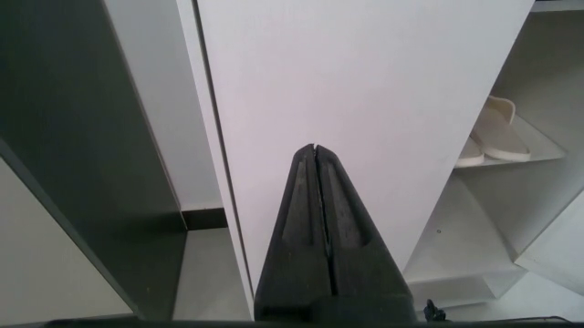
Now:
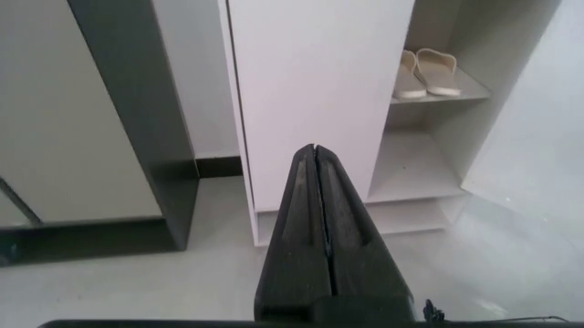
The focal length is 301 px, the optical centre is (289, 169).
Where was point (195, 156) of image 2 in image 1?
[181, 208]
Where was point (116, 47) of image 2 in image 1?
[41, 120]
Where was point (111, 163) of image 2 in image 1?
[51, 268]
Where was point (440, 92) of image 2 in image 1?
[503, 156]
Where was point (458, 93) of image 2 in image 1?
[527, 158]
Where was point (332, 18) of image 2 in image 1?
[375, 85]
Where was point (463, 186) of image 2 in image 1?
[517, 261]
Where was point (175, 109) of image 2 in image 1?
[152, 162]
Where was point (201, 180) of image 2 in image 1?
[189, 233]
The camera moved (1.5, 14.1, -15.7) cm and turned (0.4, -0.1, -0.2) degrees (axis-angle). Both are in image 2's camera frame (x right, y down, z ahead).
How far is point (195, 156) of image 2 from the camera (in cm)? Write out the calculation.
Match in image 1: (181, 208)
Lens distortion: small
With the camera's turn undone = (181, 208) rotated by (-0.4, 0.1, 0.2) degrees = (181, 210)
Disparity in y = 210 − 156 = 54 px
Pixels from centre = 210 − 169 = 41 px
Depth = (focal length × move down − pixels from centre × move ahead) / disparity = (301 × 14.1 − 41 × (-15.7)) / 54 = (4244.1 − (-643.7)) / 54 = 4887.8 / 54 = 90.5 cm
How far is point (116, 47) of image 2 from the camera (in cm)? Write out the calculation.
Match in image 1: (41, 120)
Lens distortion: small
With the camera's turn undone = (41, 120) rotated by (-0.4, 0.1, 0.2) degrees = (42, 121)
Disparity in x = 42 − 116 = -74 px
Pixels from centre = 42 − 289 = -247 px
Depth = (focal length × move right − pixels from centre × move ahead) / disparity = (301 × 1.5 − (-247) × (-15.7)) / (-74) = (451.5 − 3877.9) / (-74) = -3426.4 / (-74) = 46.3 cm
